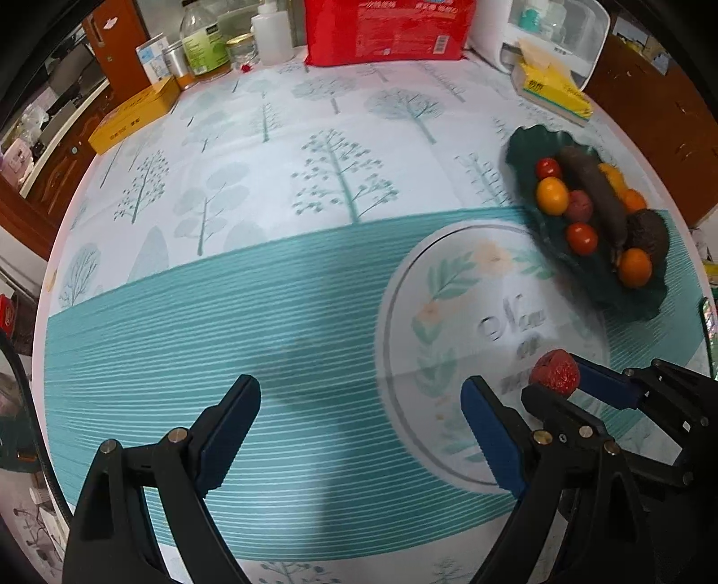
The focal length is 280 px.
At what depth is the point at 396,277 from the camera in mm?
185

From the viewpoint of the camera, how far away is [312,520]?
132mm

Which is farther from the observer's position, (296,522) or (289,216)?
(289,216)

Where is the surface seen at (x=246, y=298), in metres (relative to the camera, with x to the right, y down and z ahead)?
(-0.077, -0.004, 0.181)

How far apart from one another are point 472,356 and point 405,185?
0.474ft

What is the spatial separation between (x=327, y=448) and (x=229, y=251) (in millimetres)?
157

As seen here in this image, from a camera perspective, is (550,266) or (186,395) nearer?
(186,395)

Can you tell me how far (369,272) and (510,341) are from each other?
10.9 centimetres

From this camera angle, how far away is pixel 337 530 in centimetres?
12.9

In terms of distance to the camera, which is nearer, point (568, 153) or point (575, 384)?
point (575, 384)

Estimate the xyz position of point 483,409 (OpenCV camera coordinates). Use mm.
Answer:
(46, 39, 89)

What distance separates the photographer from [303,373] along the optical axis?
164 mm

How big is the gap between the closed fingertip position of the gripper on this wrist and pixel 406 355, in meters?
0.05

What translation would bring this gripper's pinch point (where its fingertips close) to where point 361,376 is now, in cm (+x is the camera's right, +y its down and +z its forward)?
(0.3, 0.9, 3.2)

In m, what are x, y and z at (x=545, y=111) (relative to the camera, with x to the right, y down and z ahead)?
(0.301, -0.309, 0.282)

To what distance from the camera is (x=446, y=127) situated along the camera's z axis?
9.64 inches

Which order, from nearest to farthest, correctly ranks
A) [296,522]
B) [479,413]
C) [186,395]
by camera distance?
[479,413]
[296,522]
[186,395]

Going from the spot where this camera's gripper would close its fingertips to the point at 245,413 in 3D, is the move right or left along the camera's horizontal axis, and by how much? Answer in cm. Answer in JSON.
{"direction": "left", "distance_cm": 4.4}

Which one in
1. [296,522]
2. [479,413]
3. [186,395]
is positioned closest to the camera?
[479,413]

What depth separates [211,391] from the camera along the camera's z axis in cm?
15.9

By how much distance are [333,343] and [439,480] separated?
0.363 feet

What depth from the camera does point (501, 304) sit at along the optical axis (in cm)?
17.7

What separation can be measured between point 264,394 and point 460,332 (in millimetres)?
131

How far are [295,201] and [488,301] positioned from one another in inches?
6.55

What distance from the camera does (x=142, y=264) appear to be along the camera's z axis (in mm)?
194

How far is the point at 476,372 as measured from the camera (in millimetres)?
162

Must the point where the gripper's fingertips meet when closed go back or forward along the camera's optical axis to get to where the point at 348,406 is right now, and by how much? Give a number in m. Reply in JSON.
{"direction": "forward", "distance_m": 0.027}
